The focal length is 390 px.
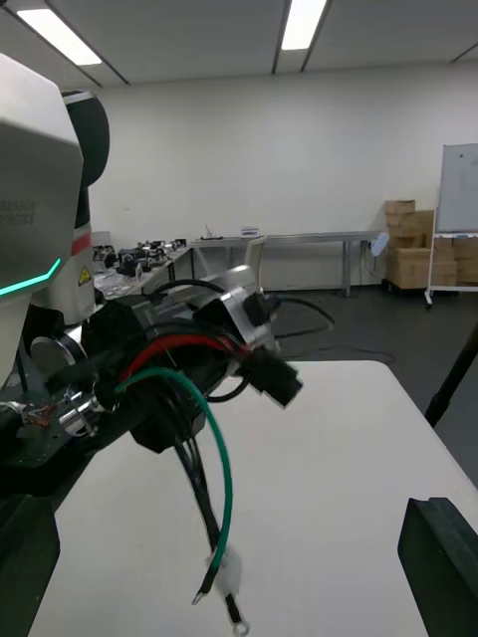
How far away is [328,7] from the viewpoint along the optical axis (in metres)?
3.128

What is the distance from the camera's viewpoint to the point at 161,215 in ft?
15.969

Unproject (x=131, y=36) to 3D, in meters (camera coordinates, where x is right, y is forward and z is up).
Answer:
(-0.902, 3.438, 2.520)

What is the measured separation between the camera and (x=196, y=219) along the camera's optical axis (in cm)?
485.7

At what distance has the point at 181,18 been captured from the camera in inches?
125.29

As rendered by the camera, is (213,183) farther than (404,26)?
Yes

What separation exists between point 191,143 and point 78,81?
55.50 inches

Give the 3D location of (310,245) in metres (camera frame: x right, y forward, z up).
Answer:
(0.966, 4.938, 0.937)

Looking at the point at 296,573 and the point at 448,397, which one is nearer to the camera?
the point at 296,573

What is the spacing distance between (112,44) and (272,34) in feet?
4.838

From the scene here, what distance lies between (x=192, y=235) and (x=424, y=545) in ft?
16.331

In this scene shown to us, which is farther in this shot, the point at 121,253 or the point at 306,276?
the point at 306,276

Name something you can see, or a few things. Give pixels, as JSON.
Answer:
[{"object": "plug", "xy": [270, 378]}, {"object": "green wire", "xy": [225, 478]}]

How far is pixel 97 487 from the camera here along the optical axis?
28.47 inches

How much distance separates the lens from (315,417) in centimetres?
92.0

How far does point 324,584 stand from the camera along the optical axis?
511mm

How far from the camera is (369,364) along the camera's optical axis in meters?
1.189

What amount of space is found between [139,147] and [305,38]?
2.163 metres
